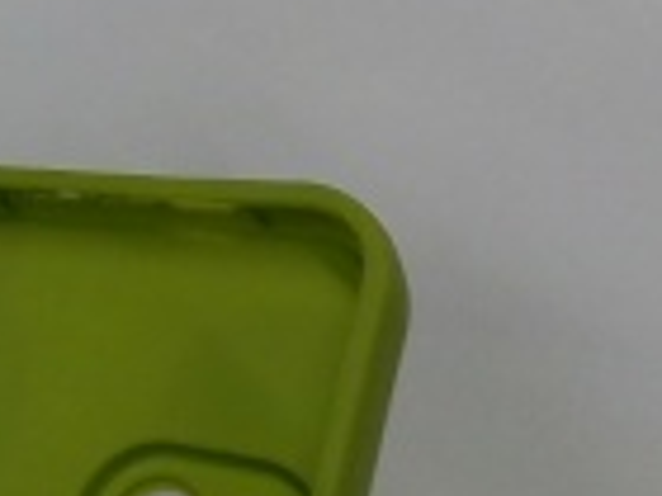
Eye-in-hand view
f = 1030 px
[request] Which is nearer to the camera, would you say: the spot at column 271, row 384 or the spot at column 130, row 2?
[reply] The spot at column 271, row 384
[request] Need to know how much deeper the spot at column 409, row 432 is than the spot at column 309, row 210. (in inches) No need to be exact.
[reply] 4 in
[request] Am I right that the spot at column 498, row 92 is closer to the camera than the spot at column 238, row 399, or not? Write 1 for yes and 0 for no.
[reply] 0
[request] Give the depth of the spot at column 659, row 488 relative to the camera. (in inches) No need to be exact.
[reply] 9 in
[request] Between the spot at column 309, row 210 and the spot at column 498, row 92, what's the distance? (in inches) No need to be exact.
[reply] 8 in
